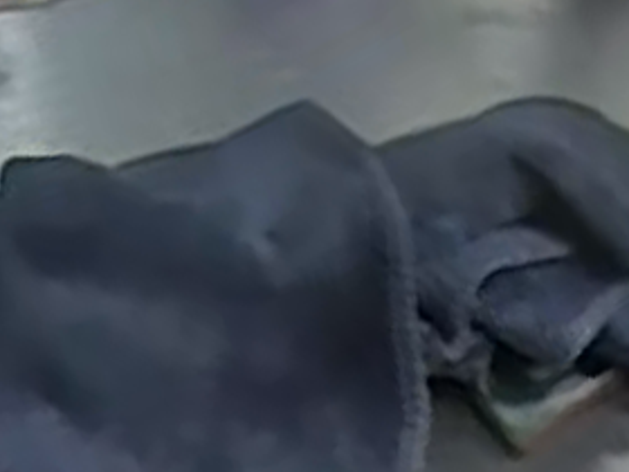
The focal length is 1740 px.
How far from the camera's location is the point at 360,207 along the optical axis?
0.446m

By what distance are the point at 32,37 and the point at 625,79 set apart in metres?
0.227

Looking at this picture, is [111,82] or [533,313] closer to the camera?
[533,313]

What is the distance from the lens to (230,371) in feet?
1.439

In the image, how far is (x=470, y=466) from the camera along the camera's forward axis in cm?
44.1

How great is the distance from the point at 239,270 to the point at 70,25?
0.202m

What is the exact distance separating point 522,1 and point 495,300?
8.64 inches

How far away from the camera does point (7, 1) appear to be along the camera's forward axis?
0.606 meters

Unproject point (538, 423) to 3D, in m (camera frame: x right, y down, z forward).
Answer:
(0.058, 0.049, 0.450)

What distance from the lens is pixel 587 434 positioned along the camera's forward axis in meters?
0.448

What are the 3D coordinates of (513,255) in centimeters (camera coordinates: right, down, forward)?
(5.1, 0.5, 44.6)

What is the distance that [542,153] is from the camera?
17.60 inches

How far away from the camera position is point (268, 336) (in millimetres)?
440

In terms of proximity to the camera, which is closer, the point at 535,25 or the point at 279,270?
the point at 279,270

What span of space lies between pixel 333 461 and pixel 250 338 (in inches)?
1.50

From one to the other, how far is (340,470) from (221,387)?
3.7 cm

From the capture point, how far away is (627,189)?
45.9 cm

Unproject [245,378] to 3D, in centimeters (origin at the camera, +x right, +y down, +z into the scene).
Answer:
(-1.7, 3.6, 43.9)

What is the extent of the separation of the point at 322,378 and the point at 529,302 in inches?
2.25

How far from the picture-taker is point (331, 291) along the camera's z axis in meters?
0.442

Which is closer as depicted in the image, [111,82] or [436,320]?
[436,320]
